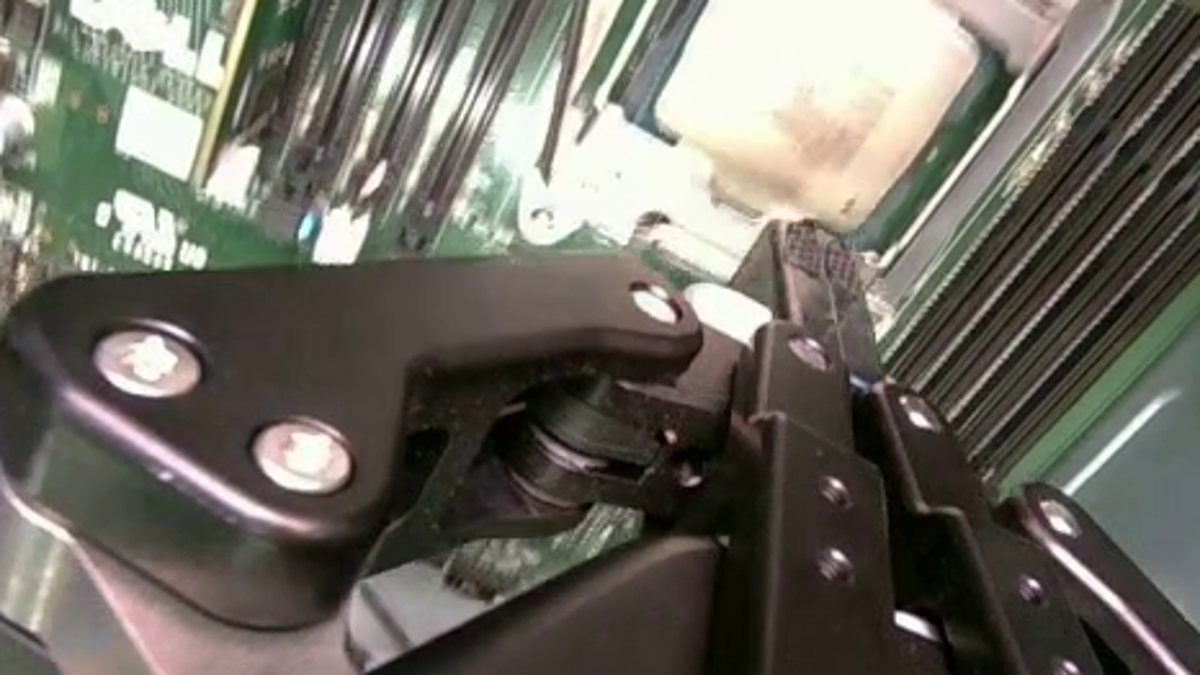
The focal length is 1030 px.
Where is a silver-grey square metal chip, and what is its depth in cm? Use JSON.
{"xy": [825, 63], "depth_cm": 16.4}
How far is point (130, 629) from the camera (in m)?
0.067
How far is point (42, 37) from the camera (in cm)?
17.1
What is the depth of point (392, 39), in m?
0.167
